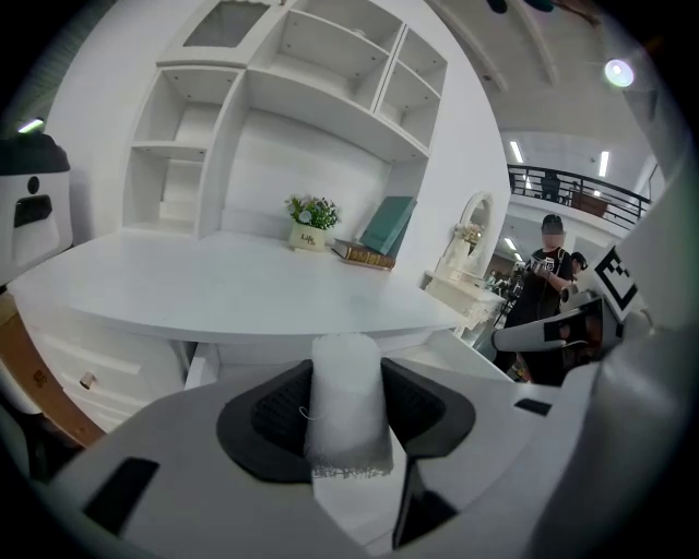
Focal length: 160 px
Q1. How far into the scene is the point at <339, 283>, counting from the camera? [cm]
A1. 37.2 centimetres

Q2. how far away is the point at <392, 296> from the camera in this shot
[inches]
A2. 15.6 inches

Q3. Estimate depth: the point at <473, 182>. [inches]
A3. 41.1 inches

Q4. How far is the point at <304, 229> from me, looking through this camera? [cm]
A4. 49.8 centimetres

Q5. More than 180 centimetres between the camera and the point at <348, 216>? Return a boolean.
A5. False

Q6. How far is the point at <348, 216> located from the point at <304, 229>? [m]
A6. 0.332 metres

